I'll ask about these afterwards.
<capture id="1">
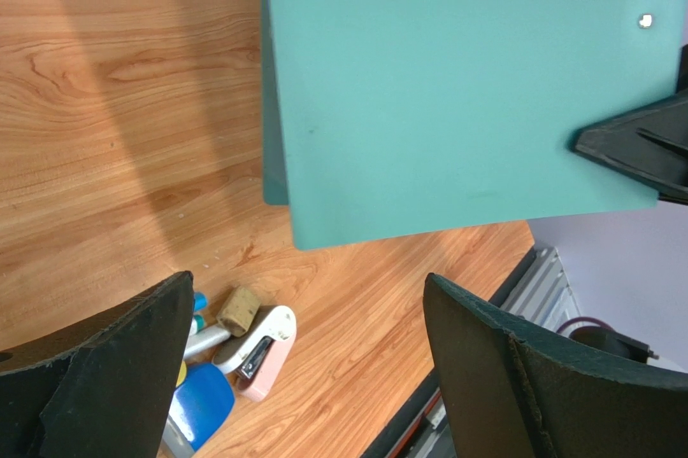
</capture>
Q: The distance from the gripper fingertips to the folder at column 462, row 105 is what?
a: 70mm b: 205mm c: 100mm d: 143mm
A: d
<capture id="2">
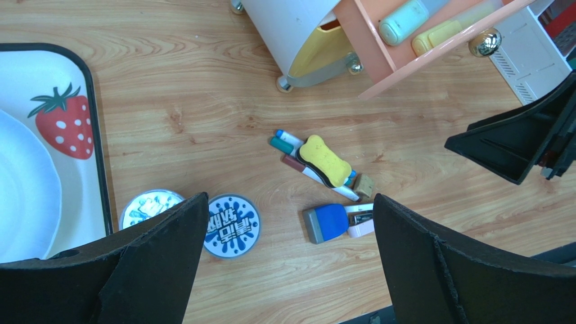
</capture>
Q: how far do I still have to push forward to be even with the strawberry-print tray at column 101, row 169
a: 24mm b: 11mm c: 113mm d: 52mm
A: c
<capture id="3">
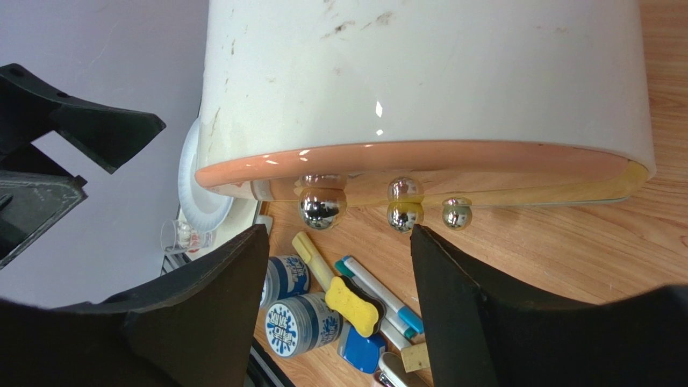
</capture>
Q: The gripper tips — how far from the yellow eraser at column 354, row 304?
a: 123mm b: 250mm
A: b
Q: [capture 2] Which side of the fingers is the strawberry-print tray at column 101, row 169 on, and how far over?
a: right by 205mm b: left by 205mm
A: b
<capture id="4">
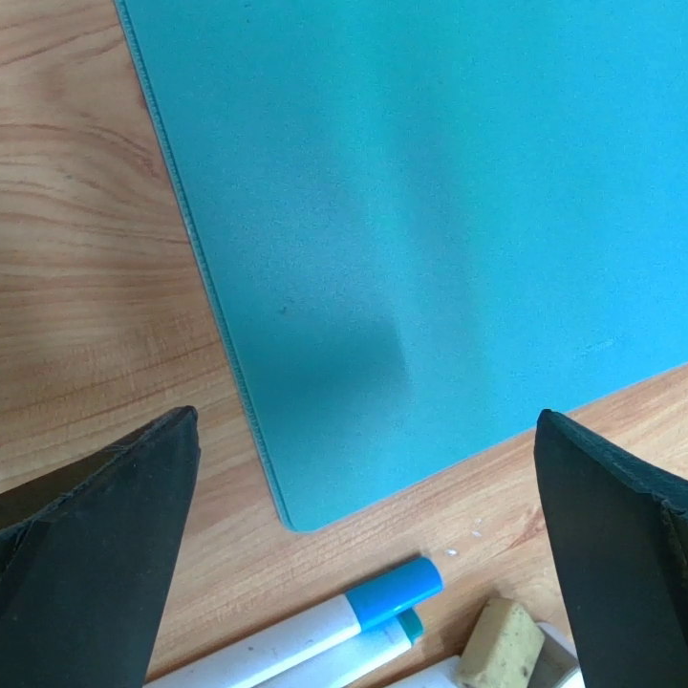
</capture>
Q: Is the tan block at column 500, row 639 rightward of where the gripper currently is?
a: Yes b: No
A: a
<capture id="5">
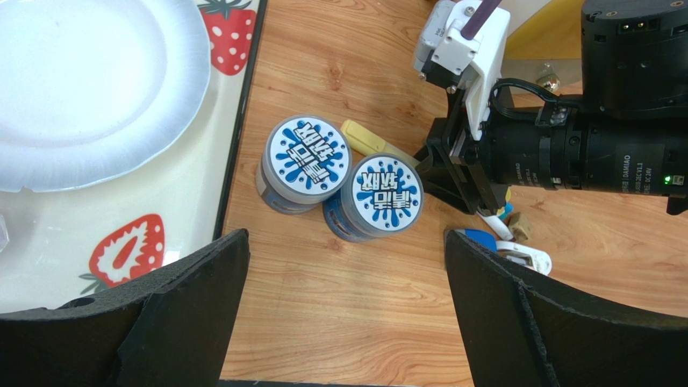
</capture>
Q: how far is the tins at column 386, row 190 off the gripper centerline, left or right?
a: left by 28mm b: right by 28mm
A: b
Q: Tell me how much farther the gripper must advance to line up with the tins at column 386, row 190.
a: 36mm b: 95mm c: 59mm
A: b
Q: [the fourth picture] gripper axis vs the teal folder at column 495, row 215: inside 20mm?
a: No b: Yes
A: a
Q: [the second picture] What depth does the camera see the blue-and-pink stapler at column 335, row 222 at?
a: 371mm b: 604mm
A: a
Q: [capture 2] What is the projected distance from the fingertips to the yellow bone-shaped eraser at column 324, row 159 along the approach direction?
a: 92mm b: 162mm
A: b
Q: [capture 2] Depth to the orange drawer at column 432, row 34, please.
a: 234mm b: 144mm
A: a
